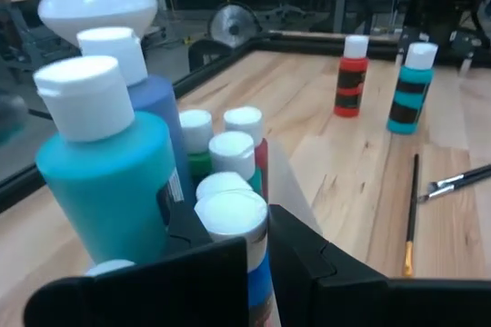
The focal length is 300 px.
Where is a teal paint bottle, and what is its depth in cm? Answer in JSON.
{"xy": [231, 145], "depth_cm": 16.9}
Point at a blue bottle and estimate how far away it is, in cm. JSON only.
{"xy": [415, 76], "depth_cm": 31.4}
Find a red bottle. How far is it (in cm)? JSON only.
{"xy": [355, 60], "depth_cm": 35.5}
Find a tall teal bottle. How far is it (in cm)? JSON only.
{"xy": [106, 164], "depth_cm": 9.9}
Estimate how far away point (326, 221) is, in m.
0.252
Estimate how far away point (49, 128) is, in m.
2.391
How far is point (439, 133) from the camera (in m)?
0.351
